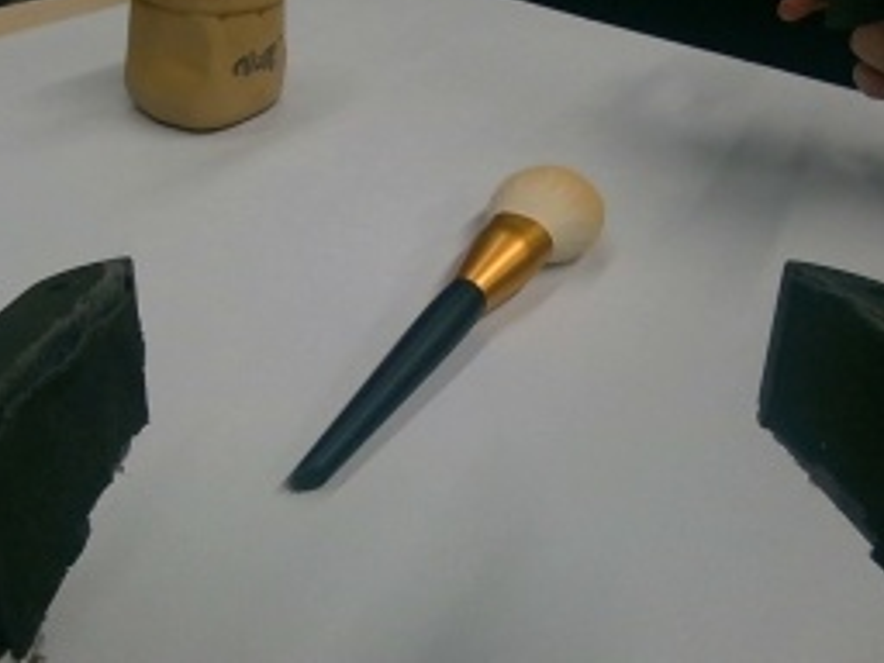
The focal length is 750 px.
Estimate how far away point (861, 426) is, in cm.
7.9
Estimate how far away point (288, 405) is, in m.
0.238
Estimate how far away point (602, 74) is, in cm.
51.1
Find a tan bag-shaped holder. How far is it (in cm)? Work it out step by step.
Position in the image: (205, 25)
Opposite edges: (130, 31), (286, 37)
Apparent size = sqrt((286 - 130)**2 + (37 - 31)**2) = 156 px
True size ~ 7.6 cm
Distance from the camera = focal length * true size / apparent size = 750 * 7.6 / 156 = 36.5 cm
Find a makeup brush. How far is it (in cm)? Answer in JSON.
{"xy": [547, 205], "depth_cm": 30.2}
